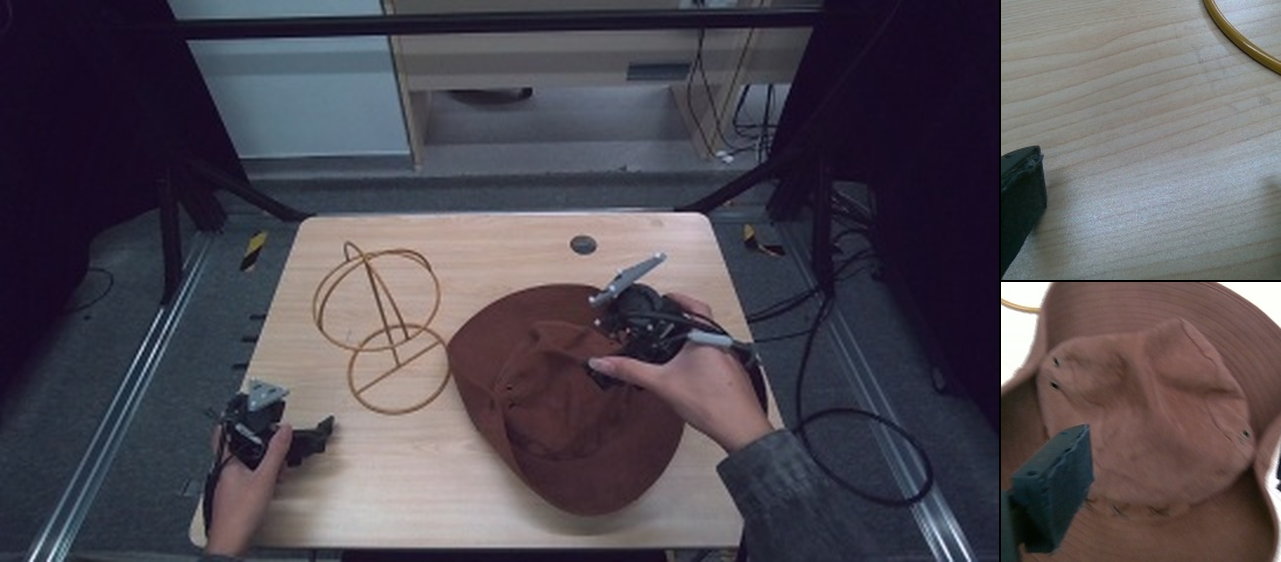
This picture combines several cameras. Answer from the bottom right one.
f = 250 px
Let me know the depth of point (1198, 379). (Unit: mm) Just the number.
219
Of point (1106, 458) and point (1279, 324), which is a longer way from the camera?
point (1279, 324)
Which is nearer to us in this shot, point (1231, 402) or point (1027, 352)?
point (1231, 402)
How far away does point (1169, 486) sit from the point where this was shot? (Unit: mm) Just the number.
230
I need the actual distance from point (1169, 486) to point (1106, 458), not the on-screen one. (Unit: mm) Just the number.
62
